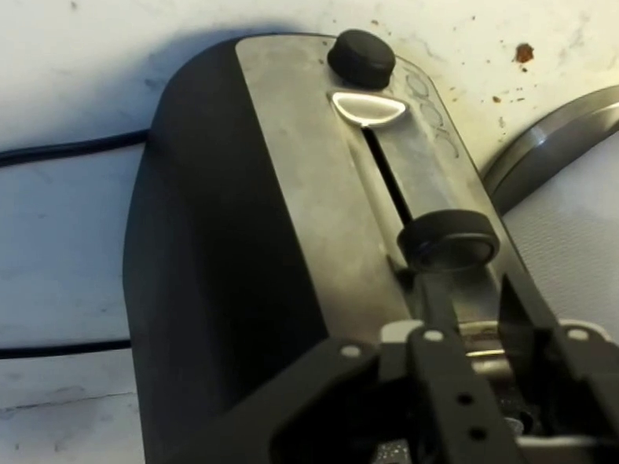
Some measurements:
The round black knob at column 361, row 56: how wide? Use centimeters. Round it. Approximately 3 centimeters.
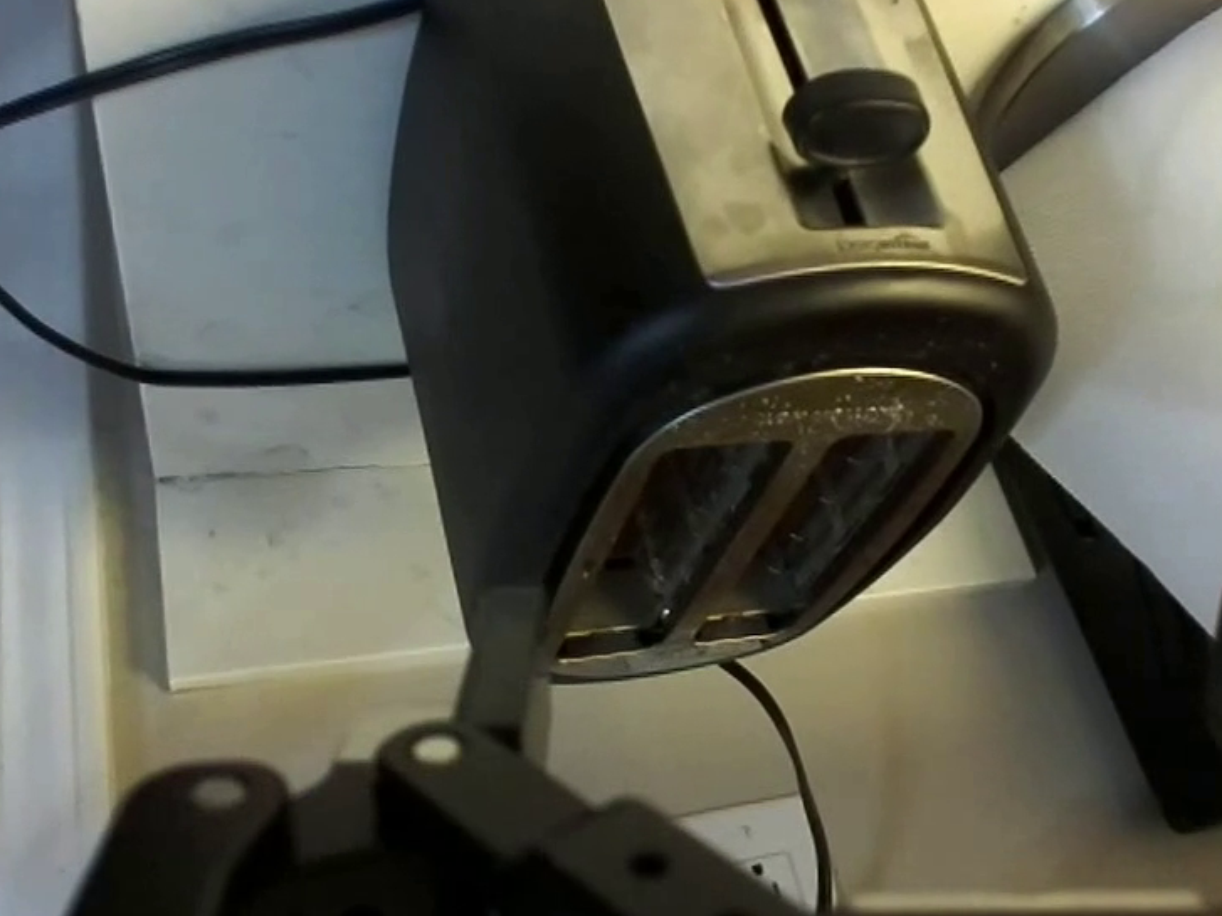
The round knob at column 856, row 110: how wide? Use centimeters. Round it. Approximately 2 centimeters.
